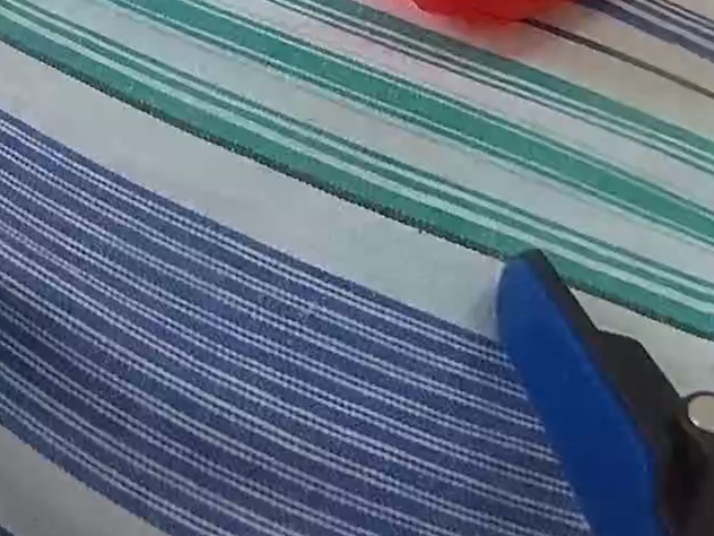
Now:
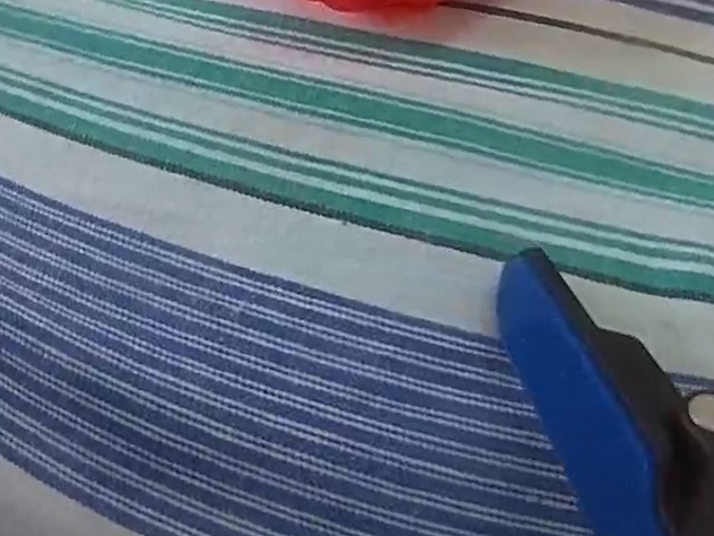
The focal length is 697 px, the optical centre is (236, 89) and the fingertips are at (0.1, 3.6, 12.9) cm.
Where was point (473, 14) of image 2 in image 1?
[549, 36]
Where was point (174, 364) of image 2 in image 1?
[239, 366]
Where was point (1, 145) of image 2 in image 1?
[45, 99]
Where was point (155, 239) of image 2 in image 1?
[219, 225]
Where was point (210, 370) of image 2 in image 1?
[277, 374]
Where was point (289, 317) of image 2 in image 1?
[360, 324]
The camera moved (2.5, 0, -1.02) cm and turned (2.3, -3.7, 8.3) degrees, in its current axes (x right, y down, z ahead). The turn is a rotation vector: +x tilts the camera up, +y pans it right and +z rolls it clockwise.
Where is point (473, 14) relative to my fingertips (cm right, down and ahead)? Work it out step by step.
Same point in image 1: (549, 36)
Lens distortion: too large to triangulate
Depth by eye ~ 15.9 cm
Right of the camera ~ 5.7 cm
Down from the camera ~ -1.8 cm
From the fingertips = (right, down, depth) - fingertips = (5.7, -1.8, 15.9) - (0.1, 3.6, 12.9) = (5.6, -5.4, 3.0) cm
Would closing now pinch that exact spot? no
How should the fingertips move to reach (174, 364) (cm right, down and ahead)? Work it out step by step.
Same point in image 1: (239, 366)
Lens distortion: large, but it mostly cancels out here
With the camera's turn undone = (239, 366) rotated by (-2.3, 3.7, -8.3) degrees = (327, 393)
Disparity in x = 327 - 174 = 153 px
Pixels from centre = 327 - 236 = 91 px
Depth = (focal length * move right - pixels from centre * move ahead) / disparity = (697 * 2.5 - 91 * (-1.02)) / 153 = (1742.5 - (-92.82)) / 153 = 1835.32 / 153 = 12.0 cm
Right of the camera ~ -1.1 cm
Down from the camera ~ 5.0 cm
From the fingertips = (right, down, depth) - fingertips = (-1.1, 5.0, 12.0) - (0.1, 3.6, 12.9) = (-1.2, 1.4, -0.9) cm
Would closing now pinch that exact spot? maybe
